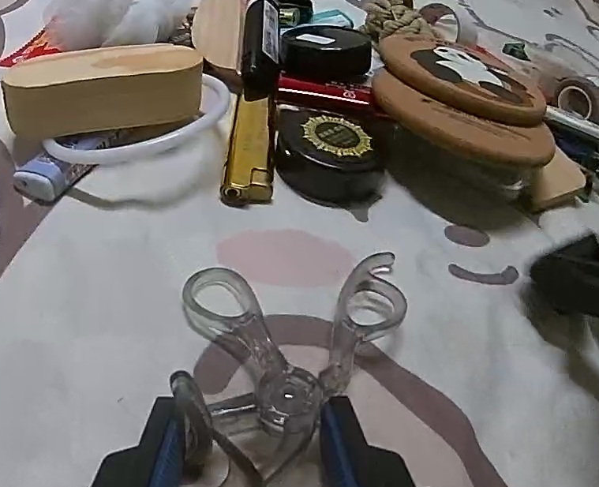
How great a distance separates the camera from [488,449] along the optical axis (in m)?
0.136

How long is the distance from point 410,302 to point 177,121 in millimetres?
120

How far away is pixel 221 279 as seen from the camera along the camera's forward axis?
159 mm

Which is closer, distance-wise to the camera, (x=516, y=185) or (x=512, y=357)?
(x=512, y=357)

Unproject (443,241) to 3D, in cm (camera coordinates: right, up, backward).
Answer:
(6.0, 0.2, -19.8)

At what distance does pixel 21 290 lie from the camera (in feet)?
0.452

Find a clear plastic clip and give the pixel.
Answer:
(290, 396)

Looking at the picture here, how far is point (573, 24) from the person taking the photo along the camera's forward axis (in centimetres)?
59.2

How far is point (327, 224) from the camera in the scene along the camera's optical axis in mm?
190

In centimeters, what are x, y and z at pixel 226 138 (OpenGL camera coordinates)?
(-3.2, 4.8, -21.3)

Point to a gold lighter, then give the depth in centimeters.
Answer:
(250, 151), 20.0 centimeters

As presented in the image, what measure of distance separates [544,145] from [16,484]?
0.243 meters

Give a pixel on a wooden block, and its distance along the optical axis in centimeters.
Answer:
(104, 88), 17.2 centimeters

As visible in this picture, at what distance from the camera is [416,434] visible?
135mm

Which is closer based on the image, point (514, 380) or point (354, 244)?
point (514, 380)

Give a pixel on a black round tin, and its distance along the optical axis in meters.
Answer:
(333,147), 0.198 meters

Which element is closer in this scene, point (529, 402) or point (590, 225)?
point (529, 402)

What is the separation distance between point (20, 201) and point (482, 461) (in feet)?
0.616

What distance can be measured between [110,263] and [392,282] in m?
0.100

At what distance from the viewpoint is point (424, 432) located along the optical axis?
136 mm

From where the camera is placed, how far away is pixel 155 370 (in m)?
0.131
